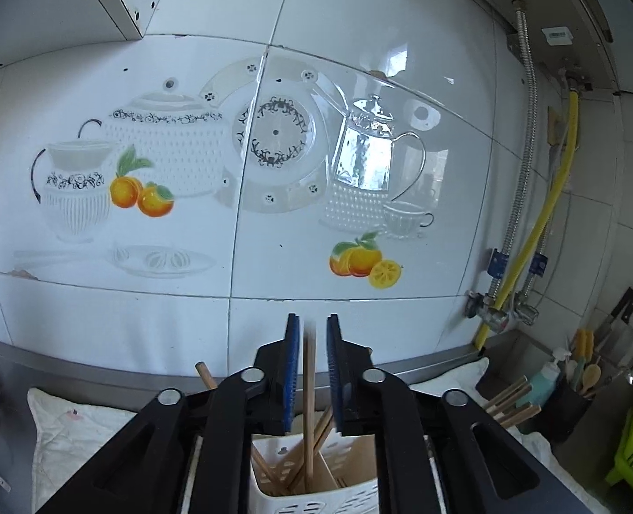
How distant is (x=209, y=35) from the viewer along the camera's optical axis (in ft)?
0.560

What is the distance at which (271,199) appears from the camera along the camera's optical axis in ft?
0.804

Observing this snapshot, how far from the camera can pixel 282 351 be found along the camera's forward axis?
0.306 ft

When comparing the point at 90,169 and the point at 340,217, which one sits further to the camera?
the point at 340,217

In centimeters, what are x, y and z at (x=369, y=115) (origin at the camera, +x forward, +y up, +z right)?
(24.9, 14.5, 5.5)

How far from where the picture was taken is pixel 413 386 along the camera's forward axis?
370 millimetres

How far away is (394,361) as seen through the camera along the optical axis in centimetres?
38.4

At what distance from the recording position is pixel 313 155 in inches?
9.62

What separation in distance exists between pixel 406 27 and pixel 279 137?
21.5cm

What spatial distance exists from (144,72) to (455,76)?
35.9cm

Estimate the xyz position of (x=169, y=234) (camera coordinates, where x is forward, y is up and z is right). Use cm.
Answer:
(22.2, 2.0, -13.3)

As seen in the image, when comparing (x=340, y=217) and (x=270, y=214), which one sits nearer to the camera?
(x=270, y=214)

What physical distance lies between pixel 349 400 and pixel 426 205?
11.28 inches

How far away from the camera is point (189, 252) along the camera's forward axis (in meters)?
0.234

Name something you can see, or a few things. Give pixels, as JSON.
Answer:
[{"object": "chopstick", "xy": [308, 405]}, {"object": "white caddy", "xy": [310, 504]}]

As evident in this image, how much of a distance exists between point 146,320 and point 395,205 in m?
0.298

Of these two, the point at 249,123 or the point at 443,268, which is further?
the point at 443,268

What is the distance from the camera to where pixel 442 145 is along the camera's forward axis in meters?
0.290
